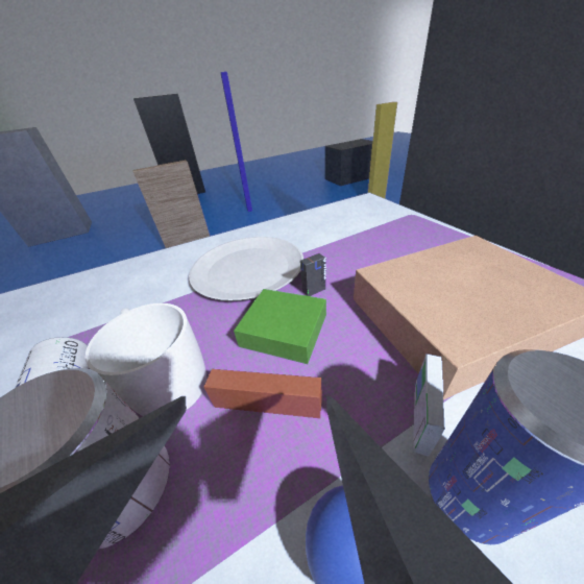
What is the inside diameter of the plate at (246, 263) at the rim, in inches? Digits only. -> 7.1
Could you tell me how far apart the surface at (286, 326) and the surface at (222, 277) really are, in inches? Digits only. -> 7.1
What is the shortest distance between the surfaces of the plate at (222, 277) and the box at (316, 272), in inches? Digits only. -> 0.7
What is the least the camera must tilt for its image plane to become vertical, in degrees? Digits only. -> 38
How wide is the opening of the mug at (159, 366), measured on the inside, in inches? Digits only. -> 3.0
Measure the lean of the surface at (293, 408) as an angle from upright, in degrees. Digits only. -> 0
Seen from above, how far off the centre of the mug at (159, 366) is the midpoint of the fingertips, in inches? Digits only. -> 5.3
